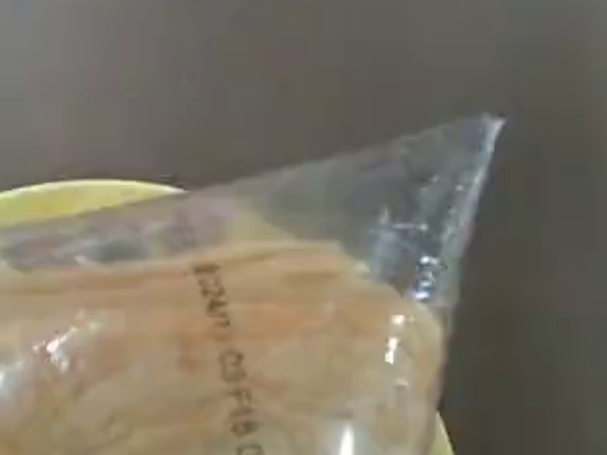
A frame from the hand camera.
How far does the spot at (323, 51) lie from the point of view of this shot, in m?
around 0.24 m
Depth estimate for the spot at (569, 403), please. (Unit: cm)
around 24 cm
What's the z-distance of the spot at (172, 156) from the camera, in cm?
around 22 cm
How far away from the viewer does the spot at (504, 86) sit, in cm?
around 25 cm
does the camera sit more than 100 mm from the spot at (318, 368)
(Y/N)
Y
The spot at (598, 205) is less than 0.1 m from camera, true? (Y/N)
N
